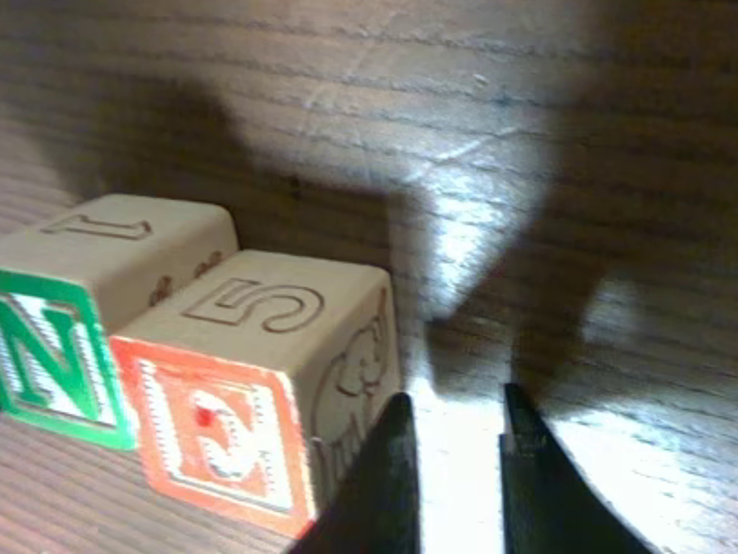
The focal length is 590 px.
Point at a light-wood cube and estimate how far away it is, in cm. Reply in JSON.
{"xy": [259, 360], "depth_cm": 7.6}
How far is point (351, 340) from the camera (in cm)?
8.7
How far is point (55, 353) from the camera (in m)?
0.087
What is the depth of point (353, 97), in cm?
8.9
